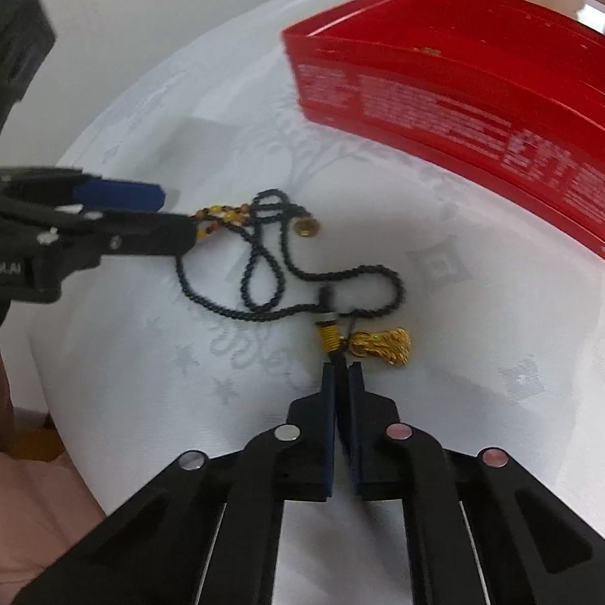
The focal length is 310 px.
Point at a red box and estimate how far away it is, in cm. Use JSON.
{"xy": [491, 86], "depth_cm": 9.7}
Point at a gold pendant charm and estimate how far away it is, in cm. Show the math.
Location: (389, 345)
Edges: (349, 339), (410, 348)
Apparent span = √((410 - 349)² + (348 - 339)²) = 62 px
Real span ≈ 2.5 cm
Depth = focal length × real span / apparent span = 310 × 2.5 / 62 = 12.5 cm
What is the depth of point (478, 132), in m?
0.12
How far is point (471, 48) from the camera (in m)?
0.22
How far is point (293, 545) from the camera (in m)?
0.10
